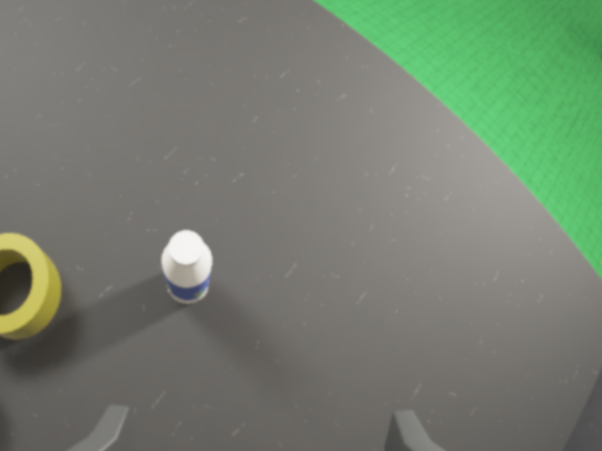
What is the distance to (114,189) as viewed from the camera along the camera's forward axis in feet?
1.649

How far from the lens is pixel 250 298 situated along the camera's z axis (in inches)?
19.33

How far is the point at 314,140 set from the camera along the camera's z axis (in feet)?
1.960

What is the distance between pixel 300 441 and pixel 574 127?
2.267m

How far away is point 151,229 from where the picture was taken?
0.494 metres

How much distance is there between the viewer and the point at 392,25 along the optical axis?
73.74 inches

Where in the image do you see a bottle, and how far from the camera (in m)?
(186, 267), 0.379 m

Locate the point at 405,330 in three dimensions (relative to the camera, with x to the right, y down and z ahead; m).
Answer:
(0.132, 0.129, 0.522)

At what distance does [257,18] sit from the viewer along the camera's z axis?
26.53 inches

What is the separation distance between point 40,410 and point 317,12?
74.0 centimetres

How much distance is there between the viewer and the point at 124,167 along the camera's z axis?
20.35 inches

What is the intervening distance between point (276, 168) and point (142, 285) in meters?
0.228

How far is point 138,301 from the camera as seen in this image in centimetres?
45.8

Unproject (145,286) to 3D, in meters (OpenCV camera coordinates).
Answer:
(-0.177, 0.068, 0.467)
